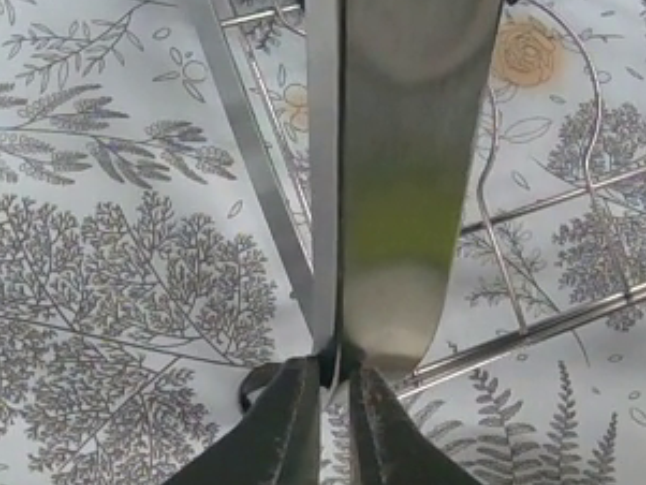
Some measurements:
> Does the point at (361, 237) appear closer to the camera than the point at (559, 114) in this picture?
Yes.
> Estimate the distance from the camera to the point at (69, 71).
0.293 metres.
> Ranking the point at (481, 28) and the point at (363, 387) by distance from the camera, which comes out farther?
The point at (363, 387).
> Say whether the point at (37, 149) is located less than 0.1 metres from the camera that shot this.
No.
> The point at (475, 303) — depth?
0.303 metres.
